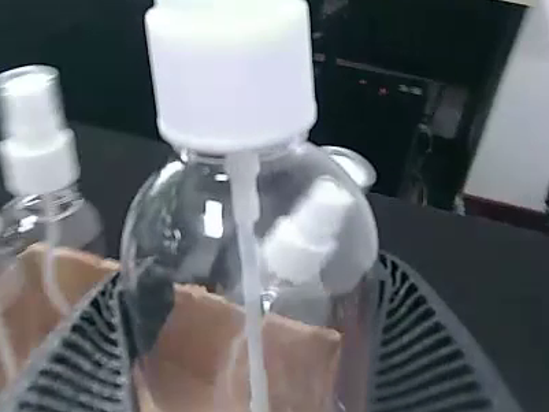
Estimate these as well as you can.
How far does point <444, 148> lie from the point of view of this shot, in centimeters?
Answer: 156 cm
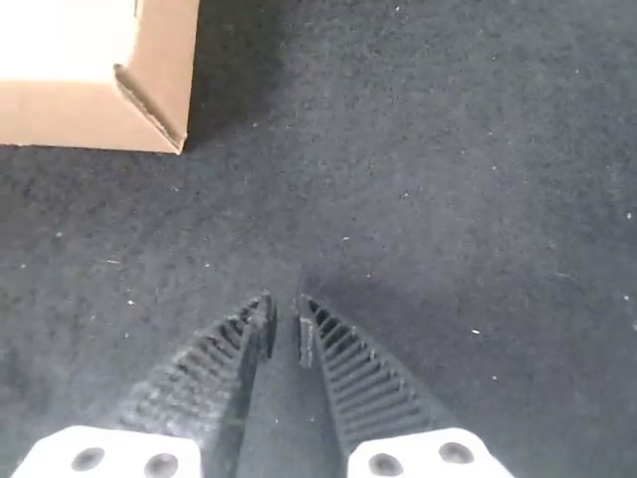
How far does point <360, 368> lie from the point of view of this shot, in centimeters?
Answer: 10 cm
